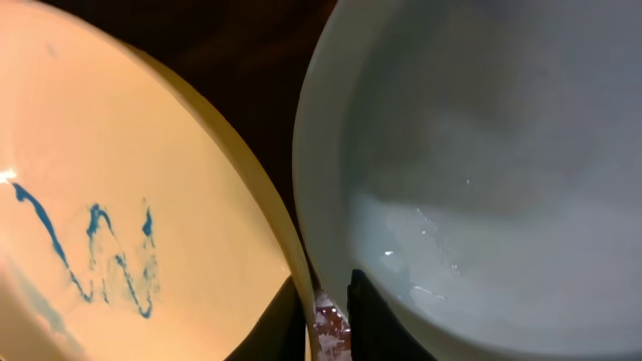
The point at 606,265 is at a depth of 11.7 cm.
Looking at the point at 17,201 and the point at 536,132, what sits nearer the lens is the point at 536,132.
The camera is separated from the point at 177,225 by 12.8 cm.
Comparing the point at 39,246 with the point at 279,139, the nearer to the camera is the point at 279,139.
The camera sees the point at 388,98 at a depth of 11.4 cm.
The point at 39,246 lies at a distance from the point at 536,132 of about 21.5 cm.
